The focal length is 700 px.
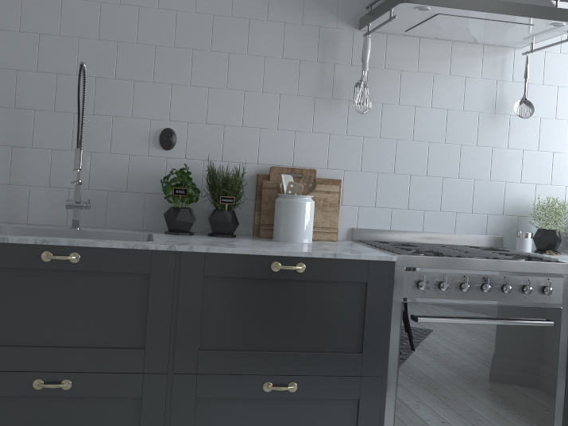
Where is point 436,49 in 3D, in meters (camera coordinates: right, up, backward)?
(0.74, 0.79, -3.40)

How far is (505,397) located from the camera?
290 centimetres

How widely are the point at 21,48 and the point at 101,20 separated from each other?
0.36 metres

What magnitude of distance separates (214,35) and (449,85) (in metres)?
1.16

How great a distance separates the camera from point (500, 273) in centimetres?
287

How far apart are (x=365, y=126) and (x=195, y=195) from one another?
904 millimetres

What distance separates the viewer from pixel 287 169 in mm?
3256

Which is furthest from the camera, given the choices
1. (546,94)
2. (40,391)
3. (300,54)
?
(546,94)

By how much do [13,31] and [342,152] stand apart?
5.15 ft

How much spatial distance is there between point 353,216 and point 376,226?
121mm

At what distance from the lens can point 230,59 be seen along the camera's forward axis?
10.5 feet

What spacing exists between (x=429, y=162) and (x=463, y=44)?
0.61 metres

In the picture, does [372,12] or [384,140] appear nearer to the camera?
[372,12]

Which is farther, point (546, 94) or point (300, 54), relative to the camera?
point (546, 94)

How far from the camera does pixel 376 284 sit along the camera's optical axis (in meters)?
2.76

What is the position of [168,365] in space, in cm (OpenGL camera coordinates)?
(-43, -56, -262)

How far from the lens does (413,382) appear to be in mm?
2819

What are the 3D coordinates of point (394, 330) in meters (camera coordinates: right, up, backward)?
(0.43, -0.46, -2.80)

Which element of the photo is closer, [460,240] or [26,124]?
[26,124]

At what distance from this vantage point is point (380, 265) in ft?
9.06

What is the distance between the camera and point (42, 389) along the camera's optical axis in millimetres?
2542

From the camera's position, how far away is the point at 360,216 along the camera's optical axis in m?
3.38

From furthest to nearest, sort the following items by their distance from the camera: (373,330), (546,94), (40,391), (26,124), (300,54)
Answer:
(546,94) > (300,54) > (26,124) > (373,330) > (40,391)
